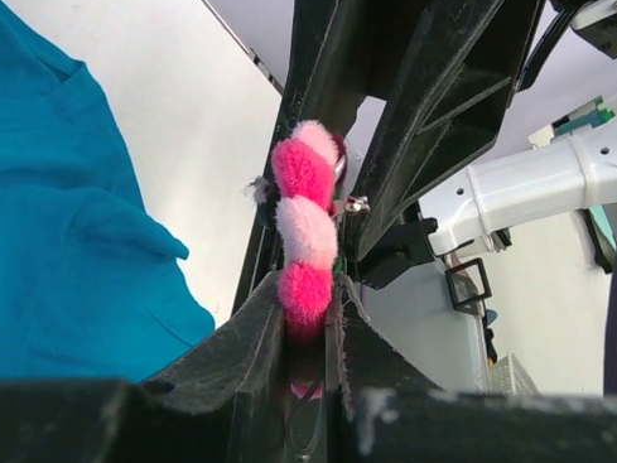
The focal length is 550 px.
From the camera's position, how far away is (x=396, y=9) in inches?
6.88

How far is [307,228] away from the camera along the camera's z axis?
4.47 inches

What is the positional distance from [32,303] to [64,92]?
0.15 m

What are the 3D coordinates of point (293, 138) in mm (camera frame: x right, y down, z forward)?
(-3, -21, 125)

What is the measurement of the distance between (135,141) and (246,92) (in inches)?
8.24

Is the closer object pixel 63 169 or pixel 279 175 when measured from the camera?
pixel 279 175

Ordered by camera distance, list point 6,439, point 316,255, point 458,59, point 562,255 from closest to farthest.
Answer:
point 6,439 → point 316,255 → point 458,59 → point 562,255

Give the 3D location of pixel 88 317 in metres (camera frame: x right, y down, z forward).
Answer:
(-0.134, 0.053, 0.341)

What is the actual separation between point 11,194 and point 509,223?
0.38 meters

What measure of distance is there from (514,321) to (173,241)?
2543 mm

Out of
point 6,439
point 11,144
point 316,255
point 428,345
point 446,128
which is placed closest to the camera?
point 6,439

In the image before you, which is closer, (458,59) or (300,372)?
(300,372)

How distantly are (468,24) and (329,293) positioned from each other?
0.08m

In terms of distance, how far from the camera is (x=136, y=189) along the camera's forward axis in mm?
410

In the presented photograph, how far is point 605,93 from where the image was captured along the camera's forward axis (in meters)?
0.71

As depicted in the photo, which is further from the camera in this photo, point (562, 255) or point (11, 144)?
point (562, 255)

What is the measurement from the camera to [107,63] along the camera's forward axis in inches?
17.43

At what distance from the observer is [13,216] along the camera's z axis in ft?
1.05

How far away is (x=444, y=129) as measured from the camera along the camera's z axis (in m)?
0.18

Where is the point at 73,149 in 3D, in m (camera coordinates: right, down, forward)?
(-0.157, -0.055, 0.370)

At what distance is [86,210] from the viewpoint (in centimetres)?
35.0

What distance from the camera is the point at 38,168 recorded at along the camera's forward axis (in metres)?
0.34

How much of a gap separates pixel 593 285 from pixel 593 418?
282.4 centimetres
